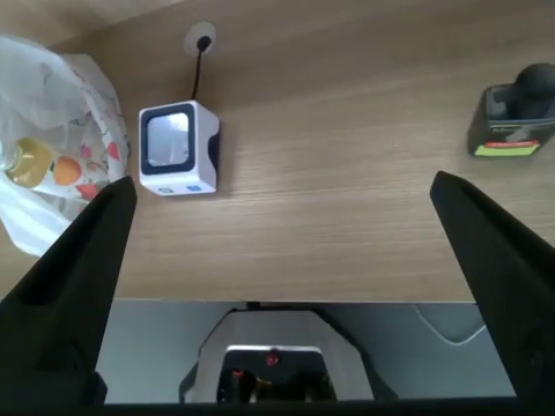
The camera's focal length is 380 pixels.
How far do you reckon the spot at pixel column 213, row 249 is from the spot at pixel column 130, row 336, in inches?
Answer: 41.9
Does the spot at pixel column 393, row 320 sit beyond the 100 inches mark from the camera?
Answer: No.
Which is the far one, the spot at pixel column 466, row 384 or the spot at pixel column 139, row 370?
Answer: spot at pixel column 139, row 370
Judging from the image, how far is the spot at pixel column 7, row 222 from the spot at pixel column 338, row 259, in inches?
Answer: 19.7
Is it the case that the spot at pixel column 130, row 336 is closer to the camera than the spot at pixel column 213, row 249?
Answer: No.
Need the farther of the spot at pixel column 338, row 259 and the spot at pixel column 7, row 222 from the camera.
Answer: spot at pixel column 7, row 222
